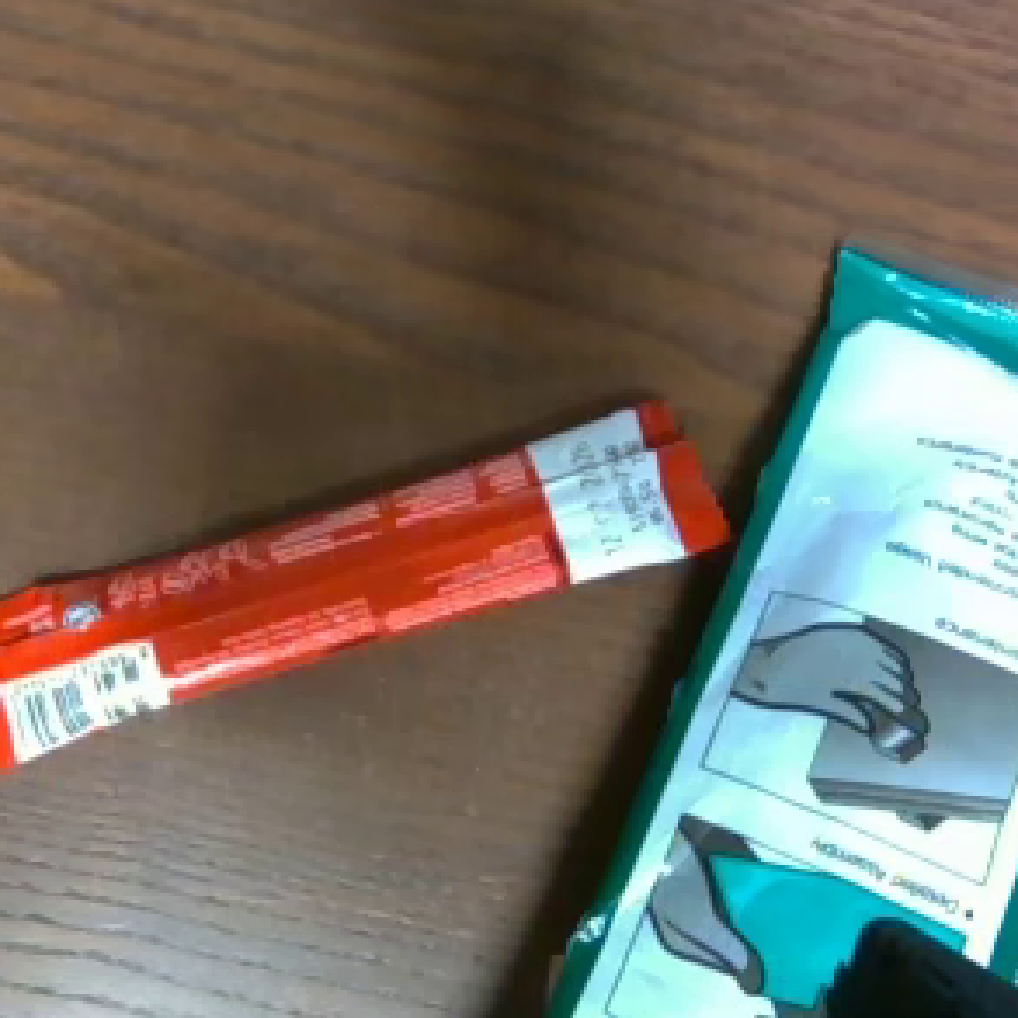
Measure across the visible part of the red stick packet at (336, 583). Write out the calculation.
Physical size: about 2.7 cm
Endpoints: (315, 515), (355, 644)
Size in pixels = sqrt((355 - 315)^2 + (644 - 515)^2) = 135 px
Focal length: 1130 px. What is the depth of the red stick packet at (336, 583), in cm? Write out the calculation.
Distance from the camera = focal length * physical size / size in pixels = 1130 * 2.7 / 135 = 22.6 cm
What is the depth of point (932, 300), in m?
0.242
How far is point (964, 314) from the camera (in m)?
0.241
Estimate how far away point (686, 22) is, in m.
0.251
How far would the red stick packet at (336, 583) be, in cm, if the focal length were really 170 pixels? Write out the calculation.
Distance from the camera = focal length * physical size / size in pixels = 170 * 2.7 / 135 = 3.4 cm
